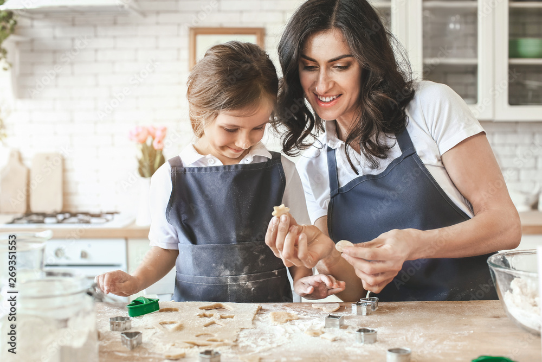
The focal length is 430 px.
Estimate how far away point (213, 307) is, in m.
1.056
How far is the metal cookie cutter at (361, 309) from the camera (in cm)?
99.3
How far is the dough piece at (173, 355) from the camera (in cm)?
77.8
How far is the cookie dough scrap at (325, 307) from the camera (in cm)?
104.7
